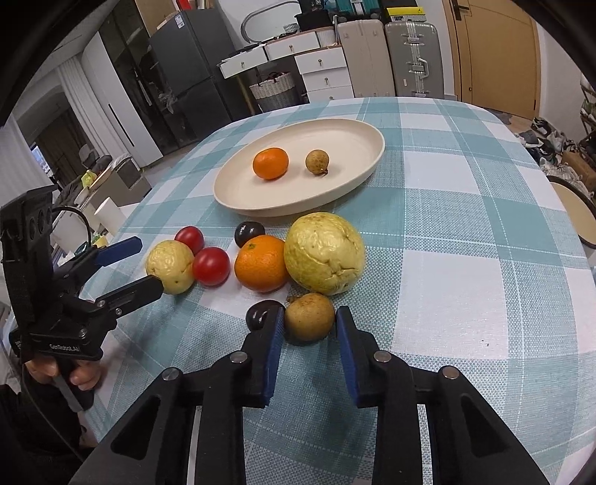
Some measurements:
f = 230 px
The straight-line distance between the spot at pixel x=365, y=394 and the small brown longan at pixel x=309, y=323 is 6 cm.
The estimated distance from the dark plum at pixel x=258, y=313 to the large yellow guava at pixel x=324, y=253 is 5 cm.
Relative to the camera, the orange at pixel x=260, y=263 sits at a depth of 15 cm.
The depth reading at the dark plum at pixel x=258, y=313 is 14 cm.
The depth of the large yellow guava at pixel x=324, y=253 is 12 cm.
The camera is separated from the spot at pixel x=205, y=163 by 40 cm.
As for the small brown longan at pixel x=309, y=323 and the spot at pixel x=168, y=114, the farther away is the spot at pixel x=168, y=114.
